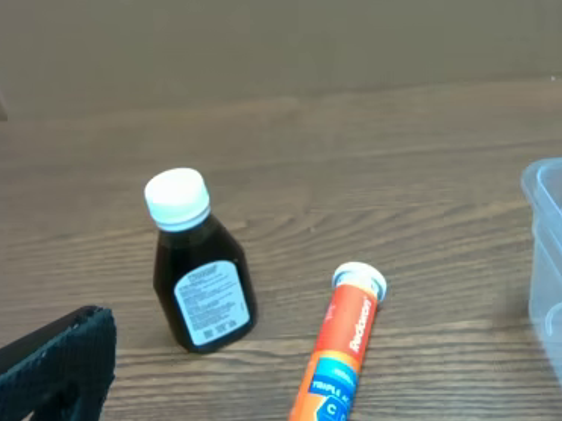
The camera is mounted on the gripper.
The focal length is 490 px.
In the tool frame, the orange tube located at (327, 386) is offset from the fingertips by 1.0 centimetres to the left, 13.0 centimetres down and 9.5 centimetres forward.
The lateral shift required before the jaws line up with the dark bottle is 7.9 centimetres to the left.
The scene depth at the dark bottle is 26.9 centimetres.
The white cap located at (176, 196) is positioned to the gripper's left.
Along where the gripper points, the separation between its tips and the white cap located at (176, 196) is 14.7 centimetres.
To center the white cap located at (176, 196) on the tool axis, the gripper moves 8.8 centimetres to the left and 5.4 centimetres down.
